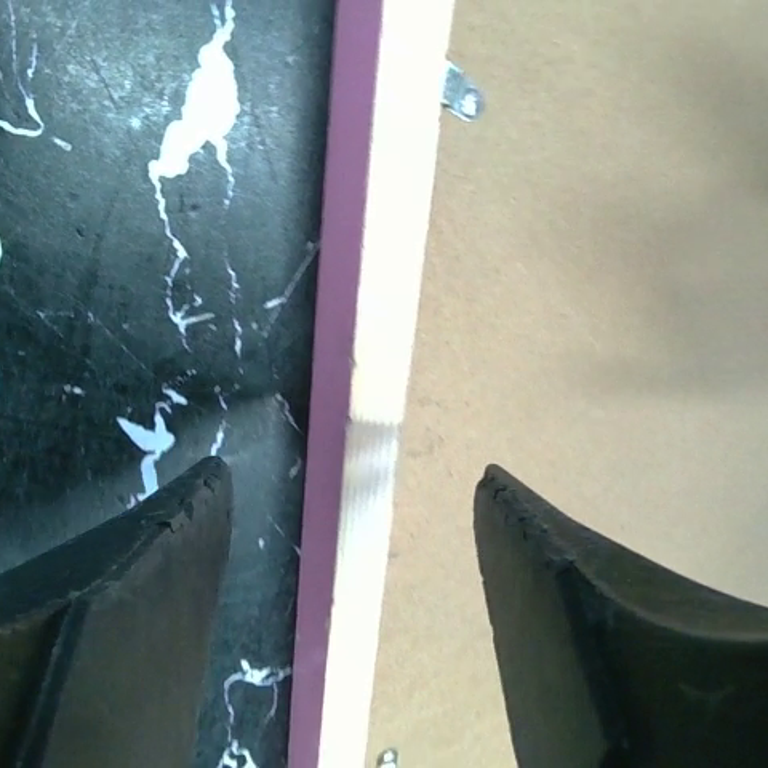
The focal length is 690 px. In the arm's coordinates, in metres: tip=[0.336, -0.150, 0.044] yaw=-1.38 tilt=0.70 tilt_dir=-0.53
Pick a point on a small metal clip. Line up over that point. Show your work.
Small metal clip: pixel (461, 96)
Spot straight below the gripper: (307, 433)
Offset right in the picture ≈ 0.040 m
Offset up in the picture ≈ 0.076 m
Picture right, in the arm's axes = (cos(yaw), sin(yaw)) = (cos(-1.38), sin(-1.38)) = (0.190, -0.982)
Picture up, in the arm's axes = (-sin(yaw), cos(yaw)) = (0.982, 0.190)
Move = offset right × picture right + offset up × picture up = 0.040 × (0.190, -0.982) + 0.076 × (0.982, 0.190) = (0.082, -0.025) m
Target = tip + move = (0.336, -0.150) + (0.082, -0.025) = (0.418, -0.175) m
Length of the move = √(0.082² + (-0.025)²) = 0.086 m
Lined up before moving (within 0.02 m)? 0.086 ≥ 0.02, so no
